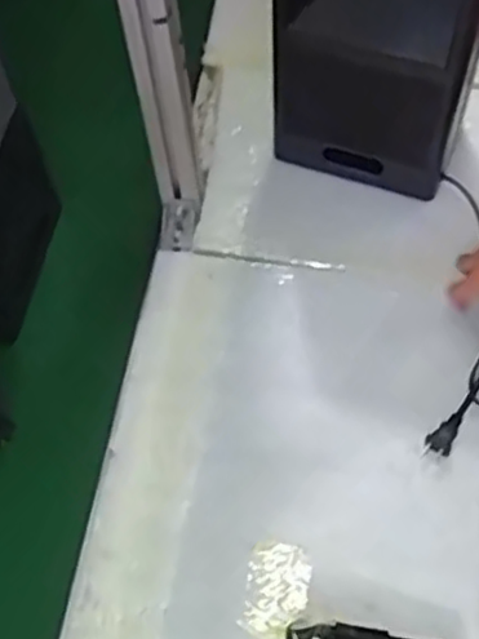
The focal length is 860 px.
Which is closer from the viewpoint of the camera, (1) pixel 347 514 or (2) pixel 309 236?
(1) pixel 347 514

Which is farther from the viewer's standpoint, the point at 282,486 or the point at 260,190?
the point at 260,190

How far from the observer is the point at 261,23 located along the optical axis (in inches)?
42.20

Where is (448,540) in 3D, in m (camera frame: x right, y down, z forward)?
(0.192, 0.202, 0.775)

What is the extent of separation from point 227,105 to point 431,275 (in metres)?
0.33

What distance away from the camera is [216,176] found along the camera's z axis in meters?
0.99

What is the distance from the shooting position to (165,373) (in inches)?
33.66

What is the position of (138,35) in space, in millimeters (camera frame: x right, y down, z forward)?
(-89, -250, 766)

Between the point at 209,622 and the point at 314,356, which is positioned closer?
the point at 209,622

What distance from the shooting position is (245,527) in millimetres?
777

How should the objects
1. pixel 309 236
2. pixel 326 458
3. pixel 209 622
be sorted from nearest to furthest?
pixel 209 622, pixel 326 458, pixel 309 236

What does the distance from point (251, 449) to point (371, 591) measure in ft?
0.57

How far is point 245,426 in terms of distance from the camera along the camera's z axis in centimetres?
83.3

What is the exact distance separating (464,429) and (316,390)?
0.487ft

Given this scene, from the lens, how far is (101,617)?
2.437 feet

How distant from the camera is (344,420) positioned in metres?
0.84

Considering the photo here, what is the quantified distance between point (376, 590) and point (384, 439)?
147 mm

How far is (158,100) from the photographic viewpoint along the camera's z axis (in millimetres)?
828

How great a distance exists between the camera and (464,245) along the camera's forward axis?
3.059ft

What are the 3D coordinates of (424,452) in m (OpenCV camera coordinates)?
(0.176, 0.127, 0.808)

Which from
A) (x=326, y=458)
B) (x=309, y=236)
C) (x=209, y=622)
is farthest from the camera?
(x=309, y=236)

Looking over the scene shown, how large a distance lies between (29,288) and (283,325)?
28.2cm

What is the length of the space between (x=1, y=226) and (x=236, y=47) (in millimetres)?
393
